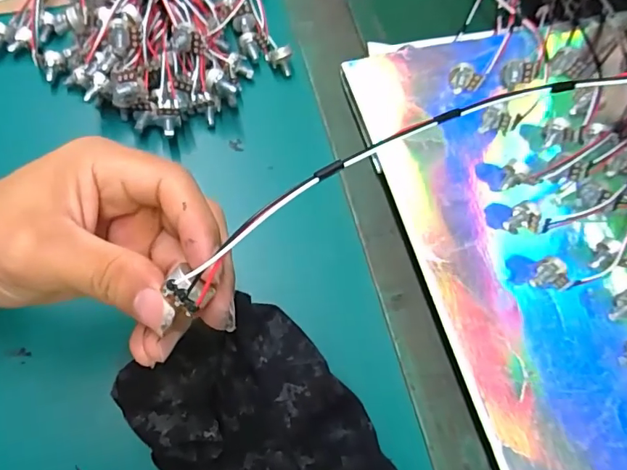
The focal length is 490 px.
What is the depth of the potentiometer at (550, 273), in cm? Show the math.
Endpoints: (529, 282), (571, 282)
Real span ~ 2.5 cm
Span in the image = 571 - 529 = 42 px
Depth = focal length * real span / span in the image = 490 * 2.5 / 42 = 29.2 cm
